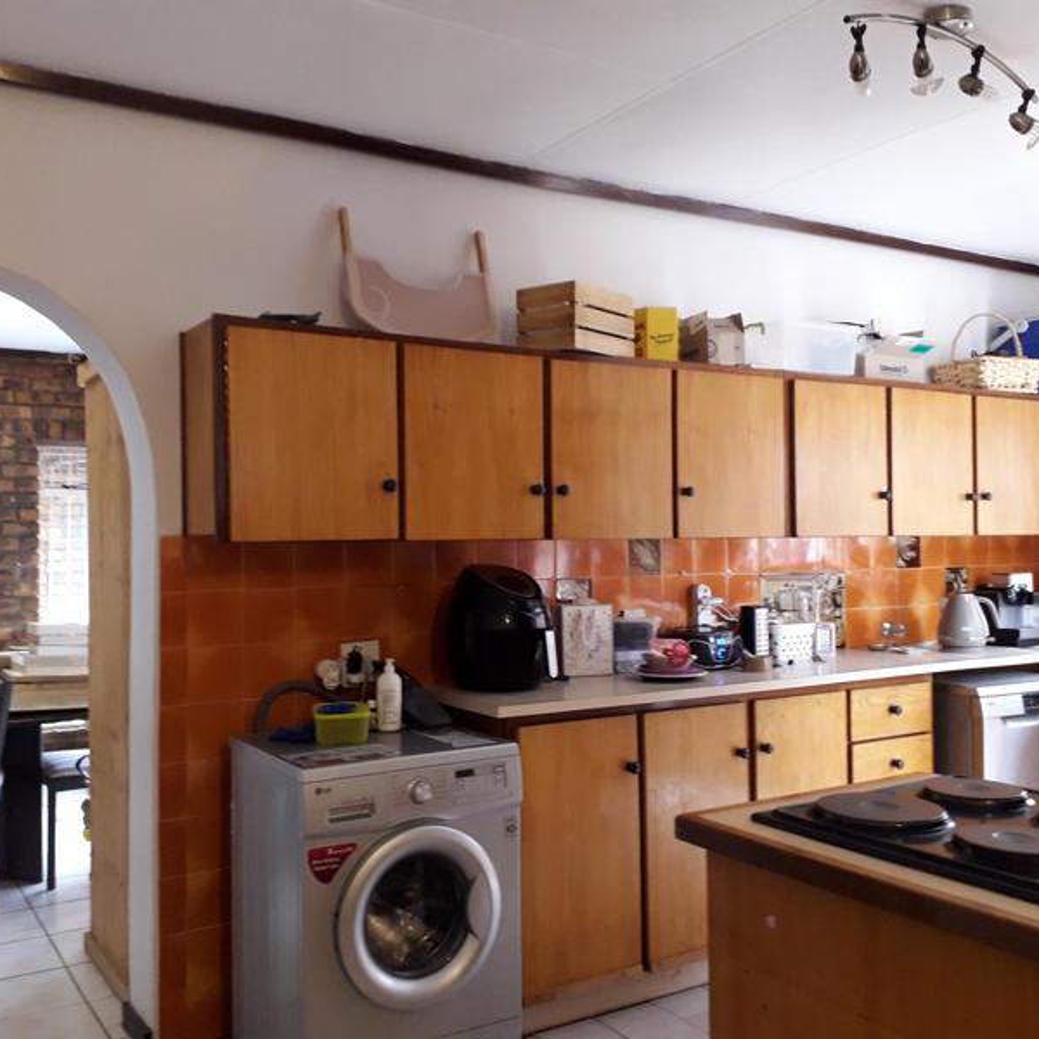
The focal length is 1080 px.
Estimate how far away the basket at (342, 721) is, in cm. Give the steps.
Endpoints: (313, 724), (370, 724)
Actual size ~ 15.7 cm
Apparent size = 370 - 313 = 57 px
Depth = focal length * actual size / apparent size = 1080 * 15.7 / 57 = 297.5 cm
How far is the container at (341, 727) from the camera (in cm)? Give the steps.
Endpoints: (312, 724), (370, 724)
Actual size ~ 15.8 cm
Apparent size = 370 - 312 = 58 px
Depth = focal length * actual size / apparent size = 1080 * 15.8 / 58 = 294.2 cm
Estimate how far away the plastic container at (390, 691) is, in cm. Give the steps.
Endpoints: (389, 657), (388, 733)
Actual size ~ 21.0 cm
Apparent size = sqrt((389 - 388)**2 + (733 - 657)**2) = 76 px
Depth = focal length * actual size / apparent size = 1080 * 21.0 / 76 = 298.4 cm
